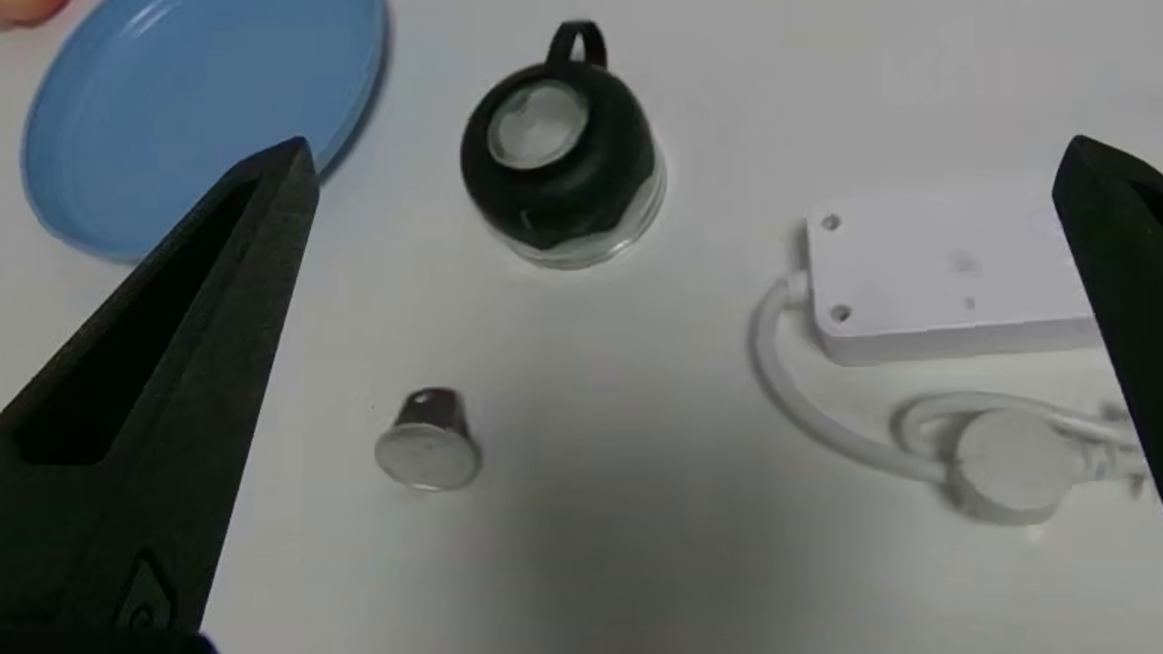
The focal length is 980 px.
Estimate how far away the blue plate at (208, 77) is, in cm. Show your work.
Physical size ≈ 20.3 cm
Opposite edges: (21, 163), (385, 0)
Size in the image = sqrt((385 - 21)^2 + (163 - 0)^2) = 399 px
Depth = focal length * physical size / size in the image = 980 * 20.3 / 399 = 49.9 cm
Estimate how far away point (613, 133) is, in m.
0.357
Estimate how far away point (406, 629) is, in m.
0.340
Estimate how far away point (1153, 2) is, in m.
0.372
